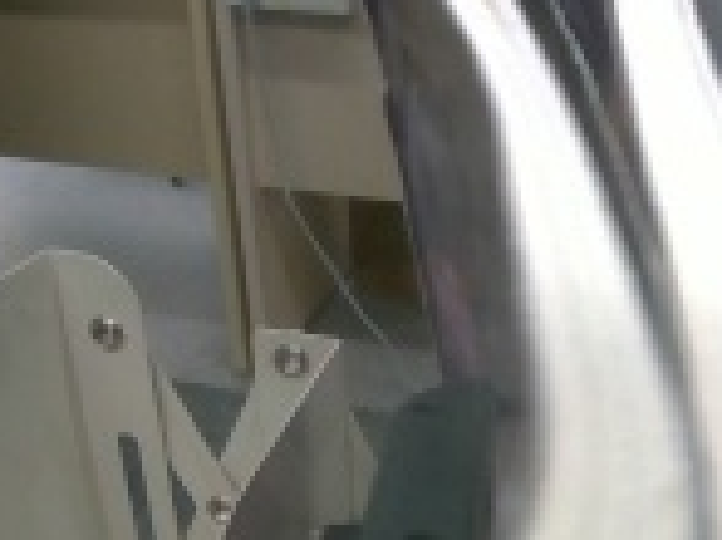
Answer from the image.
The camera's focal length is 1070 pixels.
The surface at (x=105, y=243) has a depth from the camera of 226 cm.
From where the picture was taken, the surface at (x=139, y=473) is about 31 cm away.
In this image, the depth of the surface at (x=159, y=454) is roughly 30 cm.
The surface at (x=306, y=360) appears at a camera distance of 28 cm.
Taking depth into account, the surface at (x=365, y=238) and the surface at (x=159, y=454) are 167 cm apart.
